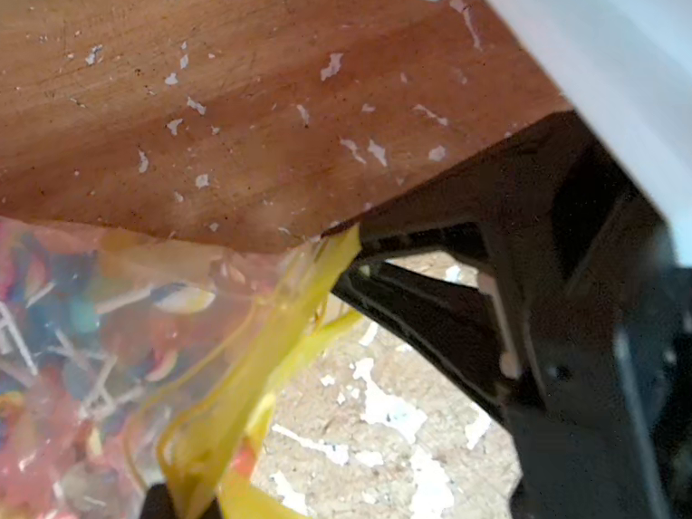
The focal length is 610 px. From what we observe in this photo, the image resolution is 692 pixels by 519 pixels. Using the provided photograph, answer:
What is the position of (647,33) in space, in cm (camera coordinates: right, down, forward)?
(4.8, -3.7, 11.7)

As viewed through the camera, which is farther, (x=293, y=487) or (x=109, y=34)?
(x=293, y=487)

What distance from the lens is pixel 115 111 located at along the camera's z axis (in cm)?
22.0

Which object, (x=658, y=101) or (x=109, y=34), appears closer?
(x=658, y=101)

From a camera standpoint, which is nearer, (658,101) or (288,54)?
(658,101)

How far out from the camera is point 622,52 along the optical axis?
0.114 metres

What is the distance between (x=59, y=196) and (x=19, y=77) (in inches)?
1.87

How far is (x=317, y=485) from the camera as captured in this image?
0.247 metres

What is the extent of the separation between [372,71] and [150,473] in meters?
0.155

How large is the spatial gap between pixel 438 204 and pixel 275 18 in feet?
0.373

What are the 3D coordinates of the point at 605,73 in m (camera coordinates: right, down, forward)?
(0.040, -0.029, 0.111)

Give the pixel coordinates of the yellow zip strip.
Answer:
(241, 395)

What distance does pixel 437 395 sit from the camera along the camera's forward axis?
253 mm

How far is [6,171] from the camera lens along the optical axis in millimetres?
212

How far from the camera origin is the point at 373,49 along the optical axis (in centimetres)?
23.8

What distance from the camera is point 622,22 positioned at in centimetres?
11.6

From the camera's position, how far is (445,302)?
7.72 inches

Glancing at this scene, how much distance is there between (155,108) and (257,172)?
0.046m
